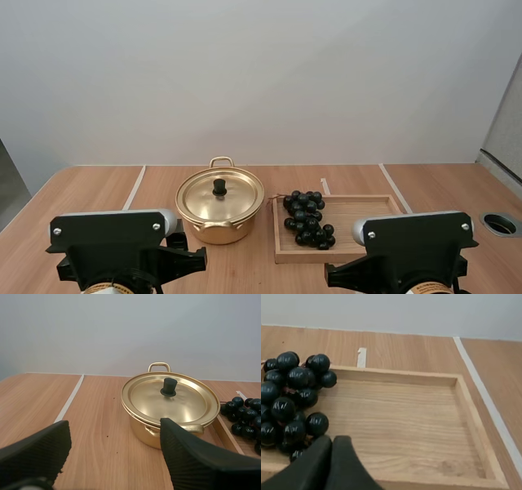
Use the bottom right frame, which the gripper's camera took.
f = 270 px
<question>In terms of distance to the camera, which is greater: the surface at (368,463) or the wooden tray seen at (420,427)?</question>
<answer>the wooden tray seen at (420,427)</answer>
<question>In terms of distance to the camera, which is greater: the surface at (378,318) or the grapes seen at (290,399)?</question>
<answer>the surface at (378,318)</answer>
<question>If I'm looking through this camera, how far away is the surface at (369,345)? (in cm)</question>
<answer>approx. 44 centimetres</answer>
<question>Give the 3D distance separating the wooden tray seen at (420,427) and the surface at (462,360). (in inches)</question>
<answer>approx. 7 inches</answer>
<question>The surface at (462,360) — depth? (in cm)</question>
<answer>approx. 43 centimetres</answer>
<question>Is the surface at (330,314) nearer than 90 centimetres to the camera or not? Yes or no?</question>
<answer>yes</answer>
